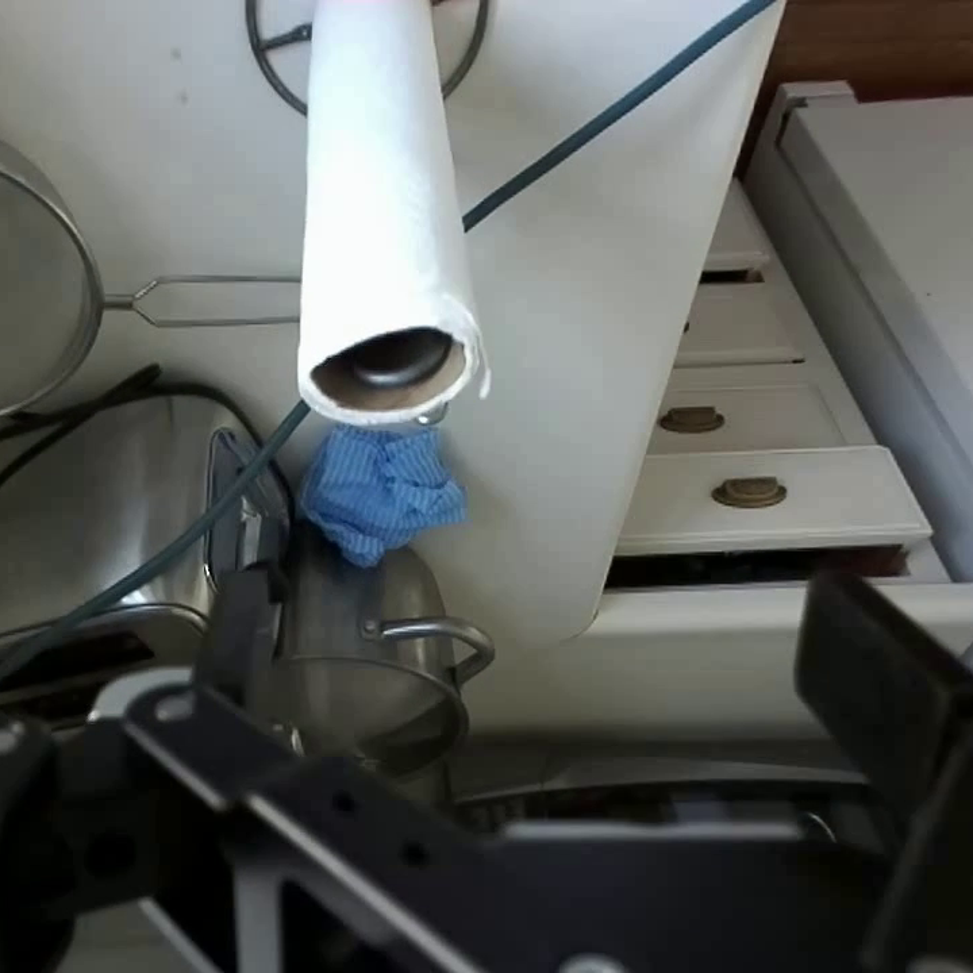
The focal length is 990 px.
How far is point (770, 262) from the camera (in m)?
1.41
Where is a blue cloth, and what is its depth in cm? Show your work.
Pixel: (381, 491)
Opposite edges: (309, 519), (438, 453)
Span in pixels = sqrt((438 - 309)^2 + (519 - 453)^2) = 145 px
Real span ≈ 10.8 cm
Depth = focal length * real span / span in pixels = 990 * 10.8 / 145 = 73.7 cm
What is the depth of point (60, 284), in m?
0.59
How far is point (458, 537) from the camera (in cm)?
83.7
